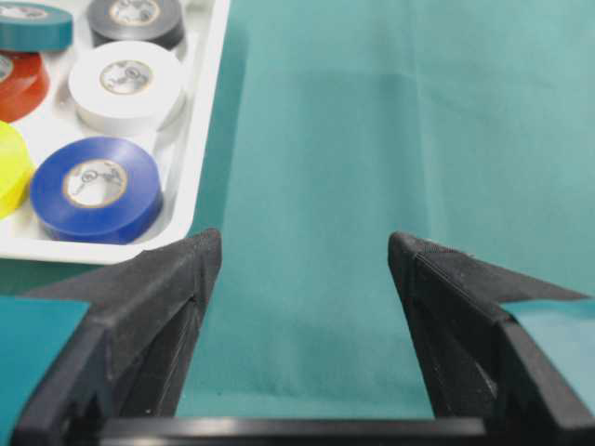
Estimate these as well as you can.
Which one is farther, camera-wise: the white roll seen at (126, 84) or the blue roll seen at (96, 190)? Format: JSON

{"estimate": "white roll"}

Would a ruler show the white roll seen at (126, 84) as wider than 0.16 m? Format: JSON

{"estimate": false}

